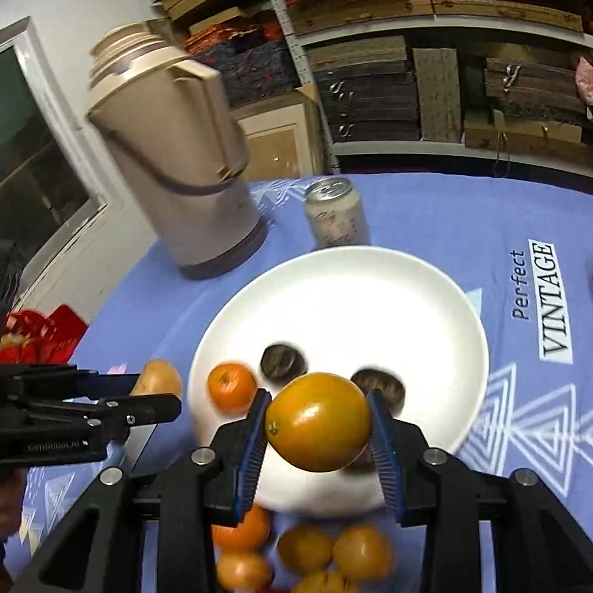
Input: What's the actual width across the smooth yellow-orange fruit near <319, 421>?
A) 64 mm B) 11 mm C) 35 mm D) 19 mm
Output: C) 35 mm
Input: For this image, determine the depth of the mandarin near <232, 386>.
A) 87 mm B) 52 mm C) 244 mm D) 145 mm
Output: C) 244 mm
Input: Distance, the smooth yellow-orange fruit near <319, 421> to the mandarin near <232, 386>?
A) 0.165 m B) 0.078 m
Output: A) 0.165 m
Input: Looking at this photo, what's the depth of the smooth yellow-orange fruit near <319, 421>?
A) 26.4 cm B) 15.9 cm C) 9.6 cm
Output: C) 9.6 cm
